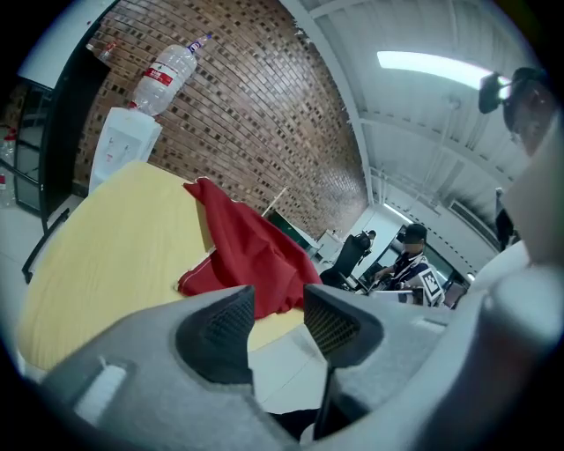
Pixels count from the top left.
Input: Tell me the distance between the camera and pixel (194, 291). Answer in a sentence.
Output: I'd estimate 0.16 m.
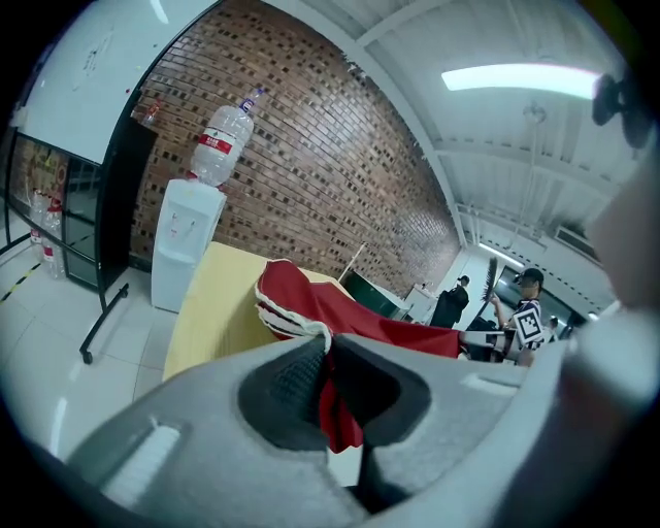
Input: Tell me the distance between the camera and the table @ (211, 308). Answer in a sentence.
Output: I'd estimate 0.26 m.
